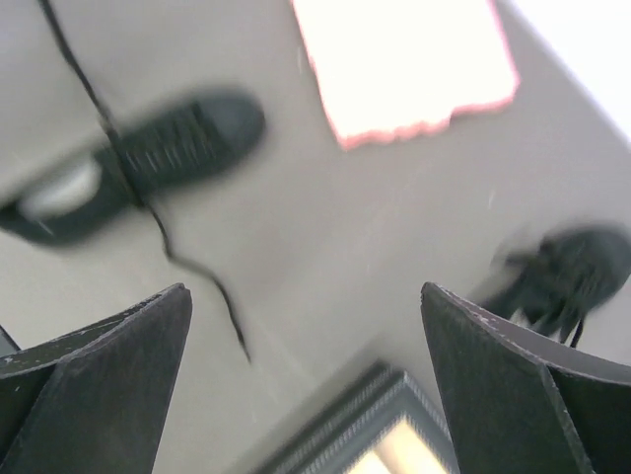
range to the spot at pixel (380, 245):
430 mm
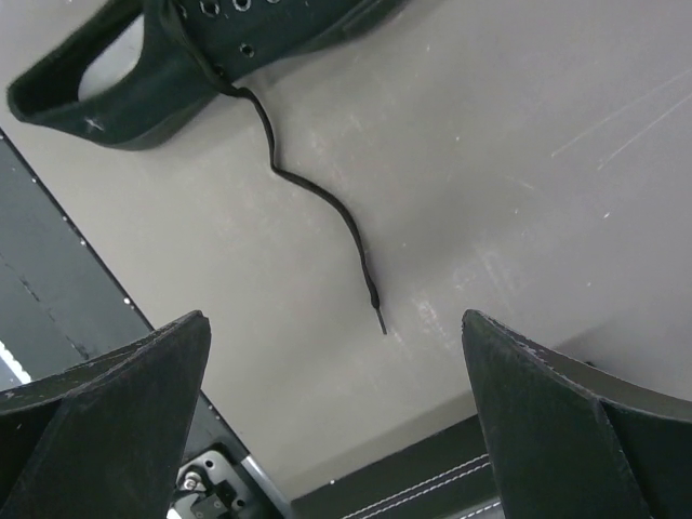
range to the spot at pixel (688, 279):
256 mm
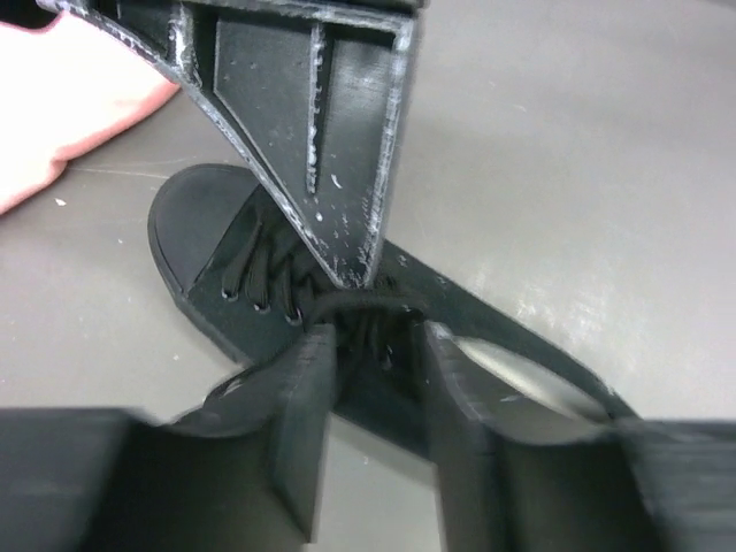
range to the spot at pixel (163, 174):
273 mm
